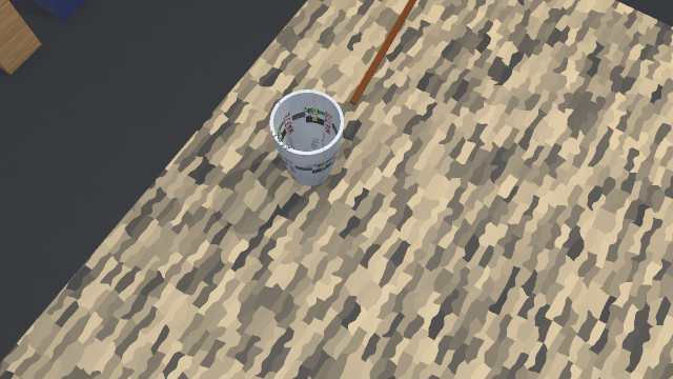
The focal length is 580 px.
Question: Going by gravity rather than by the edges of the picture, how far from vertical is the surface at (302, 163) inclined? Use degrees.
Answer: around 4°

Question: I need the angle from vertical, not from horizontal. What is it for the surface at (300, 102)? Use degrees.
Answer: around 3°

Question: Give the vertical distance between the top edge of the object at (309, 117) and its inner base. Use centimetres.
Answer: around 11.9 cm

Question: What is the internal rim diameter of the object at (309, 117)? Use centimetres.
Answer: around 7.4 cm

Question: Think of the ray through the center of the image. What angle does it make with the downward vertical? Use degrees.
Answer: around 23°

